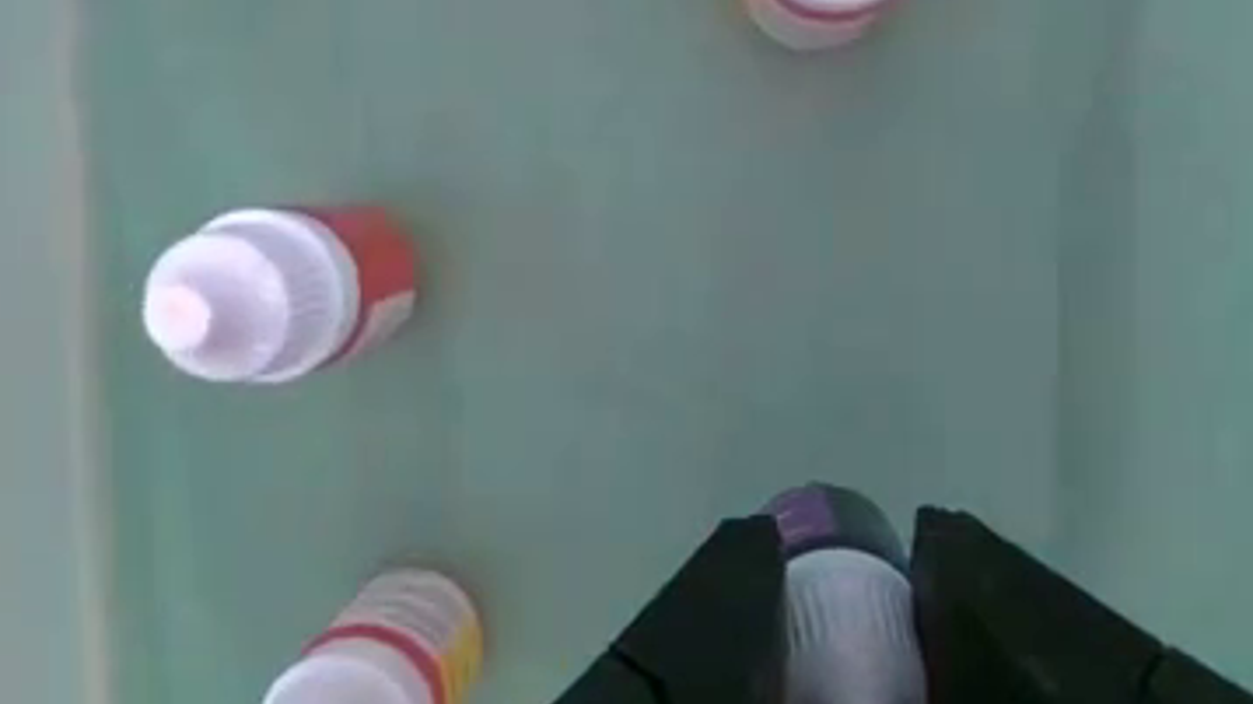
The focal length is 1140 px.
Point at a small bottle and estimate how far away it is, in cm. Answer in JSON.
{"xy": [281, 292], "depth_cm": 11.1}
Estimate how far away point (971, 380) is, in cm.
15.6
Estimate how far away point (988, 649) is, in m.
0.08
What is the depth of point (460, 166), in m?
0.15
